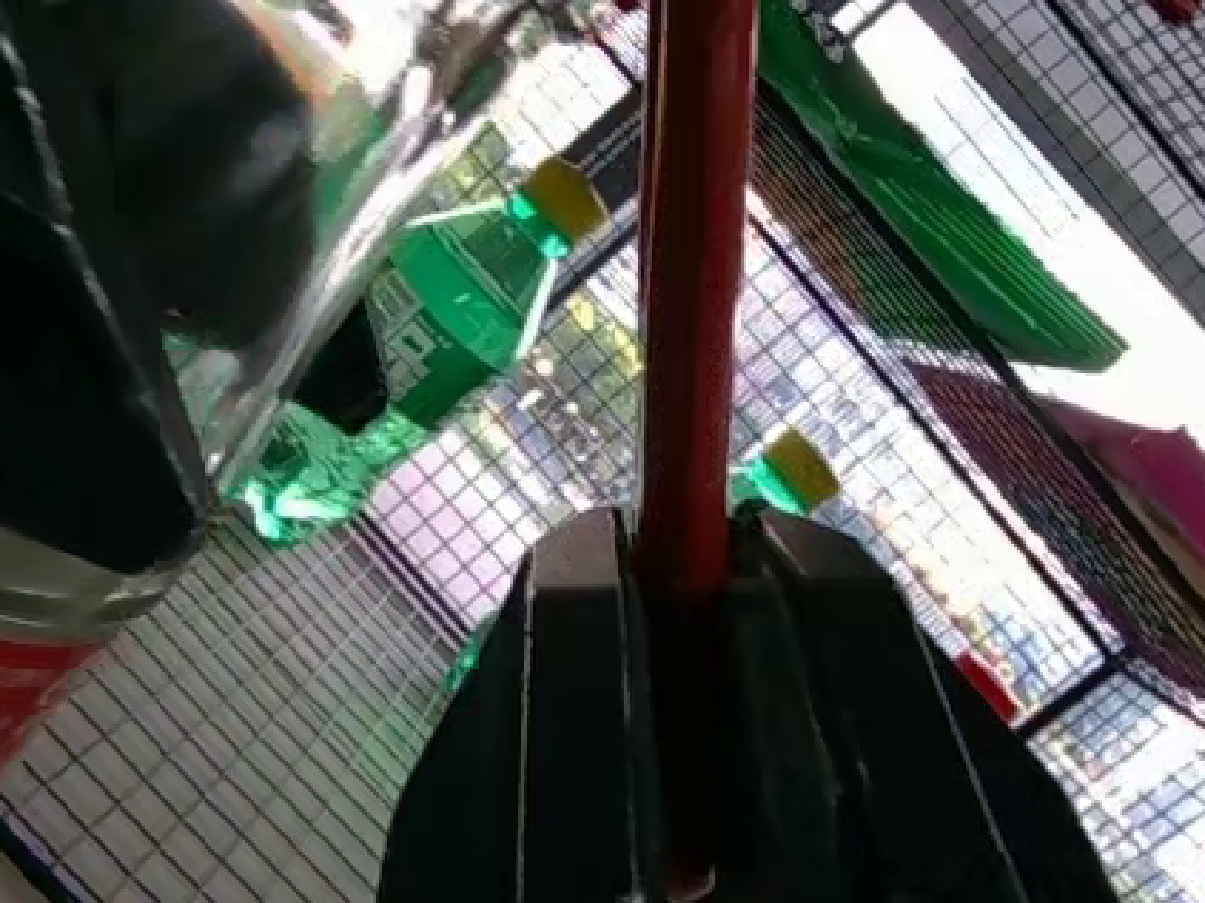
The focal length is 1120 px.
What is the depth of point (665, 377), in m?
0.080
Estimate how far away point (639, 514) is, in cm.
8.5
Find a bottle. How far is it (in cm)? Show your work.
Location: (460, 297)
Endpoints: (295, 542), (556, 158)
Size in pixels = √((556 - 295)² + (542 - 158)²) = 464 px
Physical size ≈ 15.1 cm
Depth = focal length × physical size / size in pixels = 1120 × 15.1 / 464 = 36.4 cm
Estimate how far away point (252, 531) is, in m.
0.364
